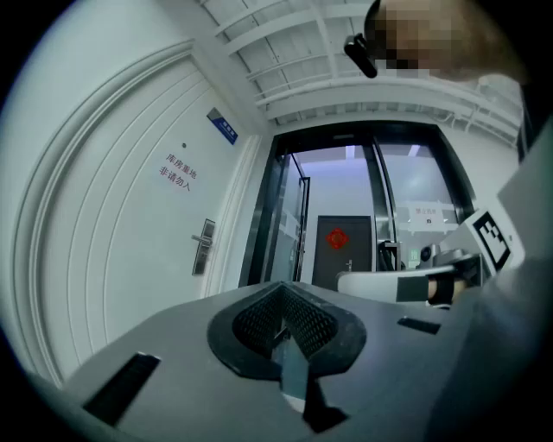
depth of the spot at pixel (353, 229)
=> 125.0 inches
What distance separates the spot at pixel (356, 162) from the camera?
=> 150.2 inches
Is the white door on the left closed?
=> Yes, the white door on the left is shut.
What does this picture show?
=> It shows a fisheye view from a gripper inside a building, facing a white door and a dark-framed glass entrance.
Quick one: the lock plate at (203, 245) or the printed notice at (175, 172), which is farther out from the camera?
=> the lock plate
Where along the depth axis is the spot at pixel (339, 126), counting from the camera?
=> 44.4 inches
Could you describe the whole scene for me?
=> A wide, fisheye view looks past a gripper toward a white door with red Chinese lettering on the left and a dark-framed glass entrance in the middle. Beyond the glass there is a dark door with a red decoration on it, and white beams run across the ceiling overhead. Part of a person, blurred out, appears at the upper right, with white equipment bearing a black-and-white marker below.
